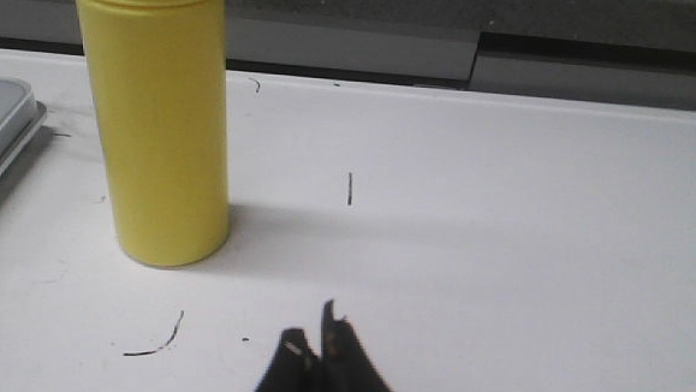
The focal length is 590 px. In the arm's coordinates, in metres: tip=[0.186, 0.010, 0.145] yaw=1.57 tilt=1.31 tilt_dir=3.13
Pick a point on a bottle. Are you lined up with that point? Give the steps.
Bottle: at (161, 102)
Spot straight below the gripper: below the image
Error right in the image ≈ -0.066 m
Error up in the image ≈ 0.162 m
Image right, in the arm's axes = (cos(yaw), sin(yaw)) = (cos(1.57), sin(1.57)) = (0.001, 1.000)
Image up, in the arm's axes = (-sin(yaw), cos(yaw)) = (-1.000, 0.001)
Move = error right · image right + error up · image up = -0.066 · (0.001, 1.000) + 0.162 · (-1.000, 0.001) = (-0.162, -0.066) m
New position = tip + move = (0.186, 0.010) + (-0.162, -0.066) = (0.024, -0.056) m
Distance to move = √((-0.162)² + (-0.066)²) = 0.175 m
Lined up (within 0.02 m)? 0.175 ≥ 0.02, so no
